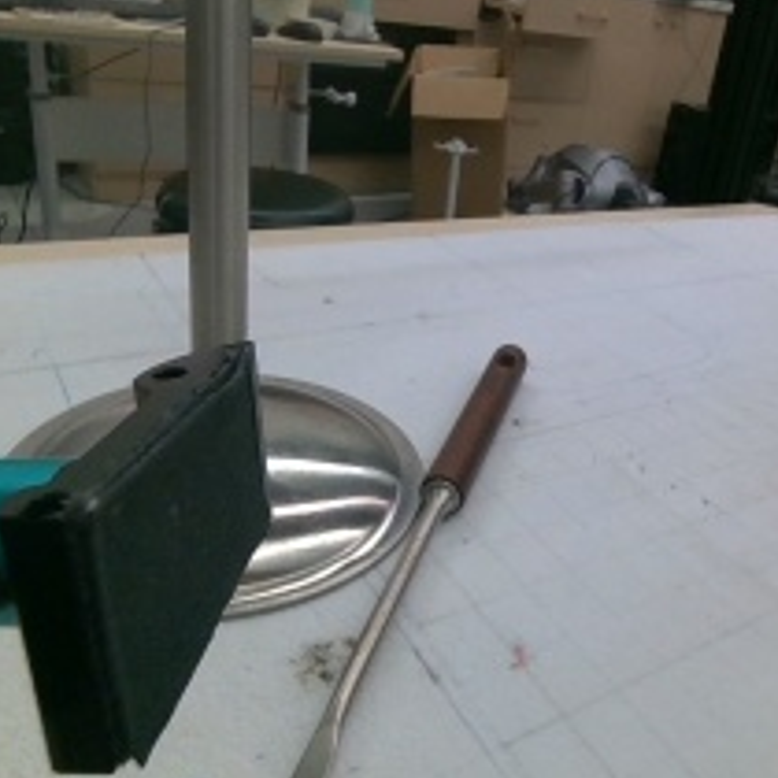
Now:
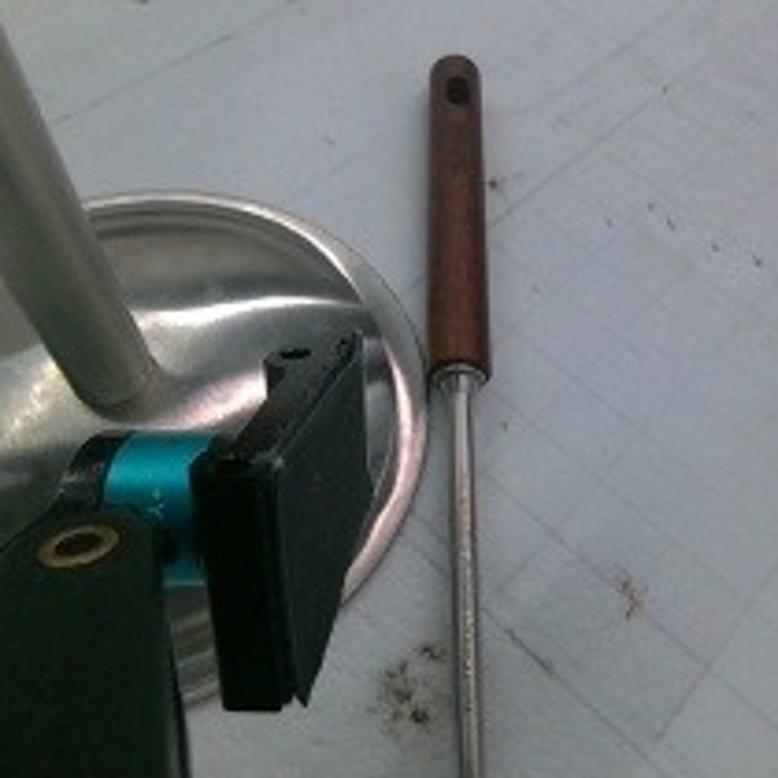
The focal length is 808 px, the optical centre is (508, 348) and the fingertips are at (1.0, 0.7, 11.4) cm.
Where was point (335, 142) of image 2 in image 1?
[416, 382]
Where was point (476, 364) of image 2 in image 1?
[456, 485]
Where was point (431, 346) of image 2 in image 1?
[428, 473]
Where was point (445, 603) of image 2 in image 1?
[374, 620]
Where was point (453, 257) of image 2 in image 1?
[466, 430]
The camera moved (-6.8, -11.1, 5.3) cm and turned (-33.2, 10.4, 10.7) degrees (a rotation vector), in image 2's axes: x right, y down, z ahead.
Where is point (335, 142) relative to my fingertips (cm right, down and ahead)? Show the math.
Match in image 1: (416, 382)
Lens distortion: small
Without the rotation = (416, 382) rotated by (33.2, -10.4, -10.7) degrees = (191, -103)
Disparity in y = -103 − 142 = -245 px
Pixels from centre = -103 − 348 = -451 px
Depth = (focal length × move down − pixels from centre × move ahead) / disparity = (808 × (-11.1) − (-451) × 5.3) / (-245) = (-8968.8 − (-2390.3)) / (-245) = -6578.5 / (-245) = 26.9 cm
Right of the camera = (x − centre x) × depth / focal length = (335 − 508) × 26.9 / 808 = -5.8 cm
Down from the camera = (y − centre y) × depth / focal length = (142 − 348) × 26.9 / 808 = -6.9 cm
From the fingertips = (right, down, depth) − fingertips = (-5.8, -6.9, 26.9) − (1.0, 0.7, 11.4) = (-6.8, -7.6, 15.5) cm
Between the fingers? no
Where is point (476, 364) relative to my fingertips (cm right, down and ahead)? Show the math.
Match in image 1: (456, 485)
Lens distortion: small
Without the rotation = (456, 485) rotated by (33.2, -10.4, -10.7) degrees = (274, 18)
Disparity in y = 18 − 364 = -346 px
Pixels from centre = 18 − 348 = -330 px
Depth = (focal length × move down − pixels from centre × move ahead) / disparity = (808 × (-11.1) − (-330) × 5.3) / (-346) = (-8968.8 − (-1749)) / (-346) = -7219.8 / (-346) = 20.9 cm
Right of the camera = (x − centre x) × depth / focal length = (476 − 508) × 20.9 / 808 = -0.8 cm
Down from the camera = (y − centre y) × depth / focal length = (364 − 348) × 20.9 / 808 = 0.4 cm
From the fingertips = (right, down, depth) − fingertips = (-0.8, 0.4, 20.9) − (1.0, 0.7, 11.4) = (-1.8, -0.3, 9.5) cm
Between the fingers? no
